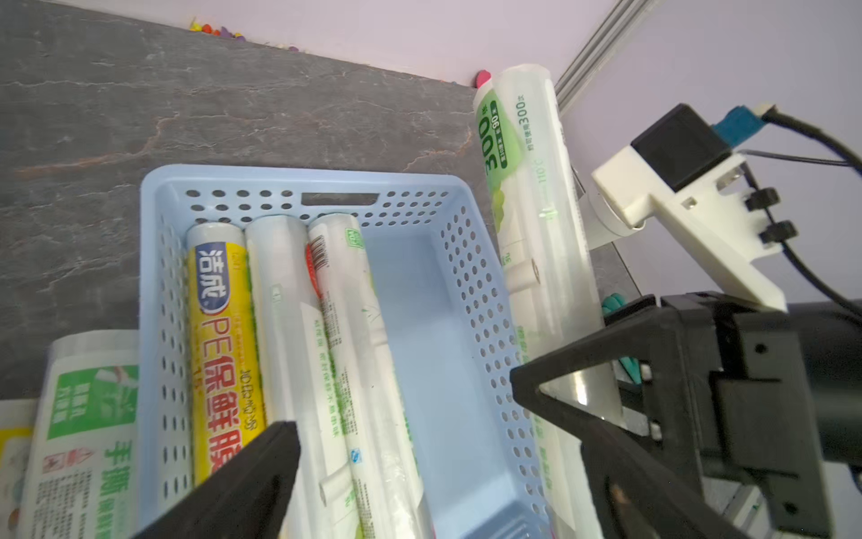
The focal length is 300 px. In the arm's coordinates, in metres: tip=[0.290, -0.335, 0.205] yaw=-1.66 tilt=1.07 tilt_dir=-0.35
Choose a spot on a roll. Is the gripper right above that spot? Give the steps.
Roll: pixel (301, 397)
Spot straight below the gripper: (341, 449)
Error right in the picture ≈ -0.033 m
Error up in the picture ≈ 0.028 m
Picture right, in the arm's axes = (cos(yaw), sin(yaw)) = (cos(-1.66), sin(-1.66)) = (-0.089, -0.996)
Picture up, in the arm's axes = (-sin(yaw), cos(yaw)) = (0.996, -0.089)
Move = error right × picture right + error up × picture up = -0.033 × (-0.089, -0.996) + 0.028 × (0.996, -0.089) = (0.031, 0.030) m
New position = tip + move = (0.290, -0.335) + (0.031, 0.030) = (0.321, -0.305) m
Distance to move = √(0.031² + 0.030²) = 0.043 m
Lined up (within 0.02 m)? 0.043 ≥ 0.02, so no
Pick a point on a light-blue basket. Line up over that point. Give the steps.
Light-blue basket: pixel (435, 266)
Spot straight below the gripper: (341, 449)
Error right in the picture ≈ 0.089 m
Error up in the picture ≈ 0.178 m
Picture right, in the arm's axes = (cos(yaw), sin(yaw)) = (cos(-1.66), sin(-1.66)) = (-0.089, -0.996)
Picture up, in the arm's axes = (-sin(yaw), cos(yaw)) = (0.996, -0.089)
Move = error right × picture right + error up × picture up = 0.089 × (-0.089, -0.996) + 0.178 × (0.996, -0.089) = (0.169, -0.104) m
New position = tip + move = (0.290, -0.335) + (0.169, -0.104) = (0.459, -0.439) m
Distance to move = √(0.169² + (-0.104)²) = 0.198 m
Lined up to begin with (within 0.02 m)? 0.198 ≥ 0.02, so no
